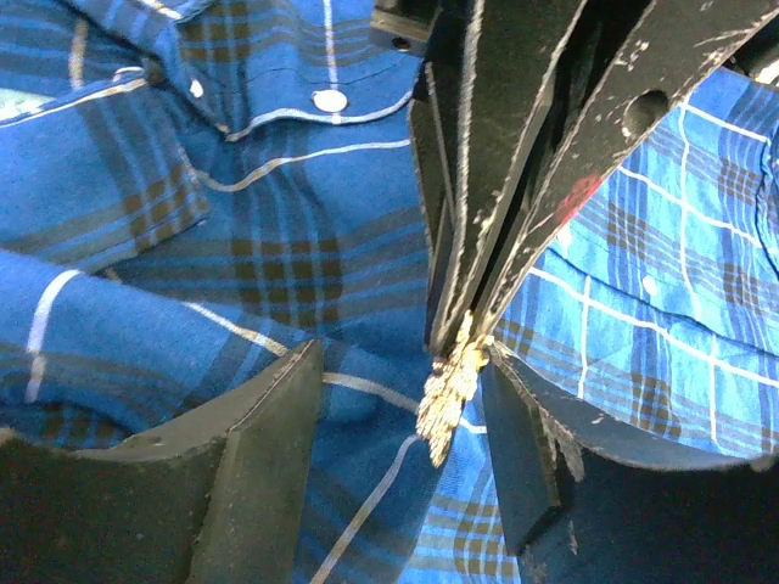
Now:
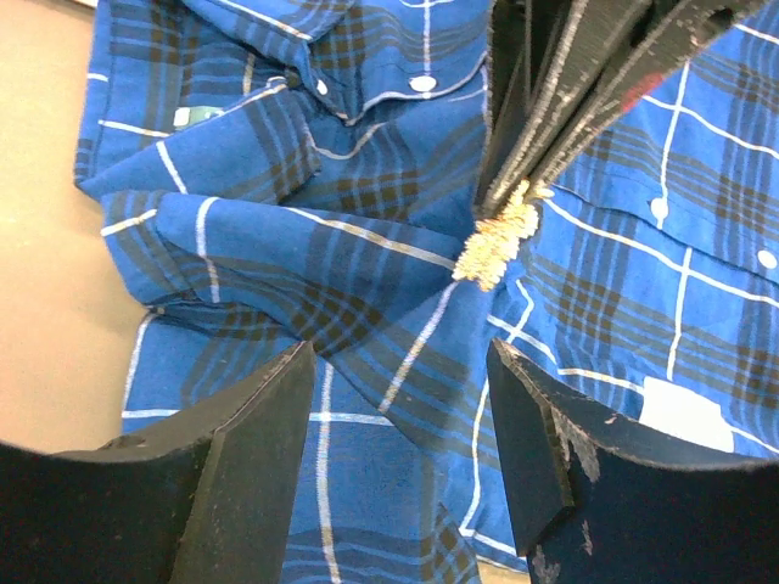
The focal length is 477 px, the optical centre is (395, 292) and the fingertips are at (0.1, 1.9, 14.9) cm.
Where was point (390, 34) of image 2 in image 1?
[283, 25]
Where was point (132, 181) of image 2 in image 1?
out of view
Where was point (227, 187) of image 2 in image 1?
[50, 224]
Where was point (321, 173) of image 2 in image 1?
[207, 222]
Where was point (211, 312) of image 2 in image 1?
[19, 415]
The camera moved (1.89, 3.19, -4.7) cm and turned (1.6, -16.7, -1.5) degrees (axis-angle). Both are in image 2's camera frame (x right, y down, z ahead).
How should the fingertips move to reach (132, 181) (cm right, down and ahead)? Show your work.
Same point in image 1: out of view, so can't triangulate
Depth: about 22.5 cm
Right of the camera = (x - centre x) * depth / focal length = (132 - 395) * 22.5 / 477 = -12.4 cm
Down from the camera = (y - centre y) * depth / focal length = (181 - 292) * 22.5 / 477 = -5.2 cm
Offset = (right, down, depth) - fingertips = (-12.4, -5.2, 22.5) - (0.1, 1.9, 14.9) = (-12.5, -7.1, 7.6) cm
Is that point where the fingertips would close? no
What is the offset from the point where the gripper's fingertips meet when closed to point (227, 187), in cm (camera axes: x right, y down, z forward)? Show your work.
Same point in image 1: (50, 224)
Lens distortion: small
With the camera's turn undone = (50, 224) rotated by (-1.6, 16.7, 1.5) degrees = (231, 240)
Parallax in y = 240 - 187 = 53 px
Pixels from centre = 240 - 292 = -52 px
Depth = (focal length * move down - pixels from centre * move ahead) / parallax = (477 * 3.19 - (-52) * (-4.7)) / 53 = (1521.63 - 244.4) / 53 = 1277.23 / 53 = 24.1 cm
Right of the camera = (x - centre x) * depth / focal length = (227 - 395) * 24.1 / 477 = -8.5 cm
Down from the camera = (y - centre y) * depth / focal length = (187 - 292) * 24.1 / 477 = -5.3 cm
Offset = (right, down, depth) - fingertips = (-8.5, -5.3, 24.1) - (0.1, 1.9, 14.9) = (-8.6, -7.2, 9.2) cm
Is that point where the fingertips would close? no
